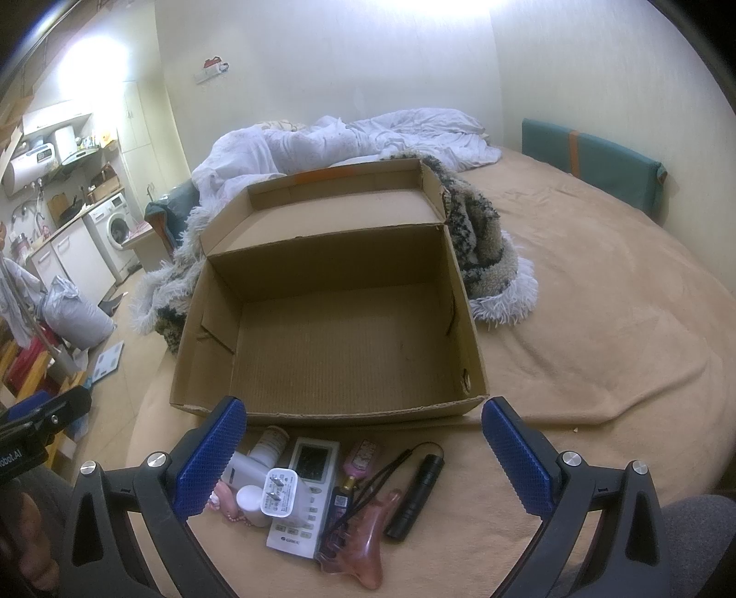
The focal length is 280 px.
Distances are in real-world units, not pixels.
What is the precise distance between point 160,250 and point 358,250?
87.6cm

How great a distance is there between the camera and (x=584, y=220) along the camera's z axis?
57.9cm

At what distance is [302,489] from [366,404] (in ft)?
0.388

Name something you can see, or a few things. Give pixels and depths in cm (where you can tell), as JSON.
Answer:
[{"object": "white remote", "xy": [306, 501], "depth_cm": 20.8}, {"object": "pink comb", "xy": [363, 547], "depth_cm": 17.9}, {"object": "white plug adapter", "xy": [278, 499], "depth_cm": 17.6}, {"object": "tan bed", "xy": [598, 322], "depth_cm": 31.7}, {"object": "teal cushion", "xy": [594, 156]}, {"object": "black flashlight", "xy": [416, 496], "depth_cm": 20.9}]

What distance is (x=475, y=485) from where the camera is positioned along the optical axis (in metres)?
0.213

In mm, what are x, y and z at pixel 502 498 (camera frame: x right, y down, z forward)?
(123, 163, 197)

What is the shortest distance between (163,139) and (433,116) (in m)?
3.360

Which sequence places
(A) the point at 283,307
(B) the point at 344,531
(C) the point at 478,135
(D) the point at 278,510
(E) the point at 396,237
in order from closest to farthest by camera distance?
(D) the point at 278,510 → (B) the point at 344,531 → (E) the point at 396,237 → (A) the point at 283,307 → (C) the point at 478,135

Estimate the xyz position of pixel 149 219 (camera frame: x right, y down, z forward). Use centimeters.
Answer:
(-49.4, -22.6, 47.6)

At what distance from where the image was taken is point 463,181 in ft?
1.303

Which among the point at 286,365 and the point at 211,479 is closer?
the point at 211,479

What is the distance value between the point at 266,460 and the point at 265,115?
72.07 inches

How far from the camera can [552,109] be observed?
98.0cm

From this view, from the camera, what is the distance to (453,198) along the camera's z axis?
0.385 m

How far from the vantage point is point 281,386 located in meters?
0.321

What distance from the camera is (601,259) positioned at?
1.409ft

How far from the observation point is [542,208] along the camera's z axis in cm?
64.4

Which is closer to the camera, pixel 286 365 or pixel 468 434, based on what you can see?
pixel 468 434
